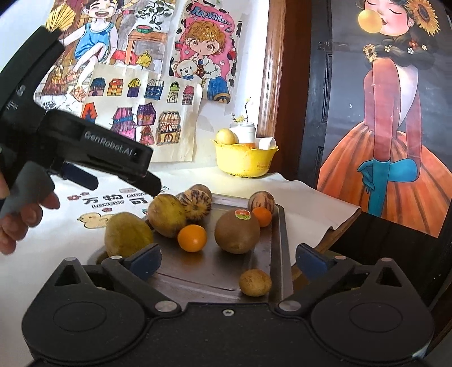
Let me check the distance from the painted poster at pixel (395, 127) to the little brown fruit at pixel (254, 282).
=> around 792 mm
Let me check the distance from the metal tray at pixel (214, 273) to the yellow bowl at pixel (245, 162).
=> around 434 mm
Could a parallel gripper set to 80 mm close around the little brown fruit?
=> yes
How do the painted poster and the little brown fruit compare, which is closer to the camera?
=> the little brown fruit
